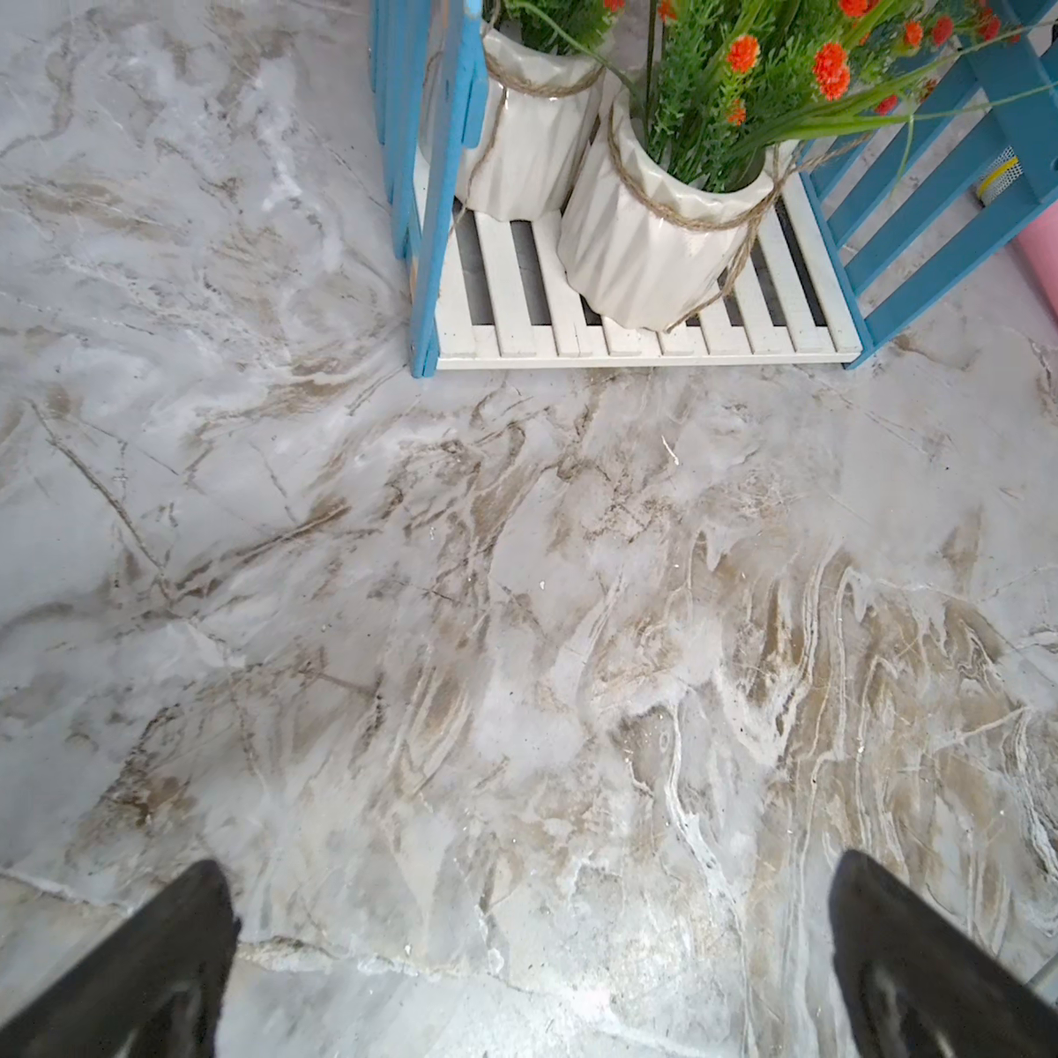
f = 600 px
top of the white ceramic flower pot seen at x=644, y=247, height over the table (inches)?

3.6

